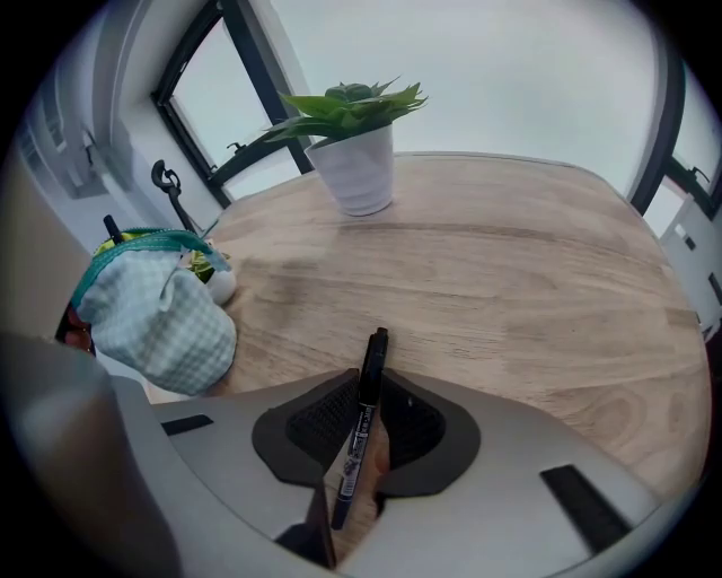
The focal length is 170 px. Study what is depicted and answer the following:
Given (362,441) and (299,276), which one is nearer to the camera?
(362,441)

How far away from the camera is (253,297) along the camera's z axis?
187 mm

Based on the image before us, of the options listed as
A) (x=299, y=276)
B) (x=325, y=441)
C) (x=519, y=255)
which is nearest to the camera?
(x=325, y=441)

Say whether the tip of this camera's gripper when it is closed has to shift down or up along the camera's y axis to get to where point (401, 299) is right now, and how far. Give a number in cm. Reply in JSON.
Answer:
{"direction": "up", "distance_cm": 4.3}

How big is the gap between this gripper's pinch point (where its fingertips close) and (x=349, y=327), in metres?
0.034

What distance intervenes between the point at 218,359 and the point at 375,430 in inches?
6.19

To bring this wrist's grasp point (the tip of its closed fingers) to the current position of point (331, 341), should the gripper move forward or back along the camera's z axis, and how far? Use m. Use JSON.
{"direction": "forward", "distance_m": 0.023}

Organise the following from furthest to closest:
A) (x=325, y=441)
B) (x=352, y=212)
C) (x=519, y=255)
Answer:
(x=352, y=212) → (x=519, y=255) → (x=325, y=441)

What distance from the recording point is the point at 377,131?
0.129 m

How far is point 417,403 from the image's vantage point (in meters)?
0.066

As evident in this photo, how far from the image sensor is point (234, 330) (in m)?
0.154

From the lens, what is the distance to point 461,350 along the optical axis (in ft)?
0.329

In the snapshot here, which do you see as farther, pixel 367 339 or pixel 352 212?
pixel 352 212

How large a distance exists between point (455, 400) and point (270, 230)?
0.348 m

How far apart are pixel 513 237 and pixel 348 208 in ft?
0.630

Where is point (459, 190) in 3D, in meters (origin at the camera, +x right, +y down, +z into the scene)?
(0.125, -0.135, 0.202)

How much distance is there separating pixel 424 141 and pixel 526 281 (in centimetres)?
73.2

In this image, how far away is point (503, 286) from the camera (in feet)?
0.376

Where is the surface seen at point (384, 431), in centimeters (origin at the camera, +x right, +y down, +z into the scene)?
(0.9, 8.7, 8.5)

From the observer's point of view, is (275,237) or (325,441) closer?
(325,441)

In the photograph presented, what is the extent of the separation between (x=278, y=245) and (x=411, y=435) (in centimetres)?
27.3

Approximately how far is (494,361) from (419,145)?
797 millimetres

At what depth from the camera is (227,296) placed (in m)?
0.190

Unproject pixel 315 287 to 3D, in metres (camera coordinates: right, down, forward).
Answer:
(-0.054, 0.000, 0.167)

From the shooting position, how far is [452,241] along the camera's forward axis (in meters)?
0.154

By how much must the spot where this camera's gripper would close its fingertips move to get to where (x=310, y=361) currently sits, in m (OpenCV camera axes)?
(-0.039, 0.005, 0.017)

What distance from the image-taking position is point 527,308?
0.099 metres
